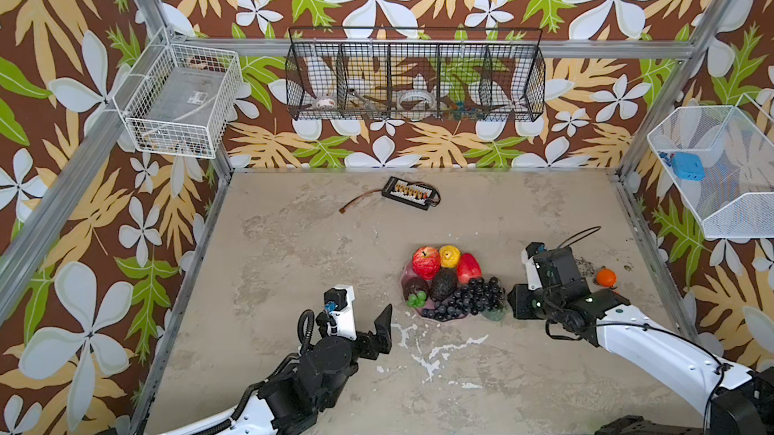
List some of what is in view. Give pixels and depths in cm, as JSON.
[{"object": "black grape bunch", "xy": [452, 307], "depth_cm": 90.5}, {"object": "pink polka dot plate", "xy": [417, 309], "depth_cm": 92.6}, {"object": "red apple", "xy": [425, 262], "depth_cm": 94.3}, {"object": "white mesh basket", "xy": [757, 180], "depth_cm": 79.4}, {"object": "black wire basket", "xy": [392, 74], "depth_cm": 98.5}, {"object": "blue object in basket", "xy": [688, 165], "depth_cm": 87.3}]
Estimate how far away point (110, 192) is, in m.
0.771
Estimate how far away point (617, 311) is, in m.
0.600
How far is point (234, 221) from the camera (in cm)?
111.3
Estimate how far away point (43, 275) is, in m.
0.621
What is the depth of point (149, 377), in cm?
90.3
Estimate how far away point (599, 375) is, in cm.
86.3
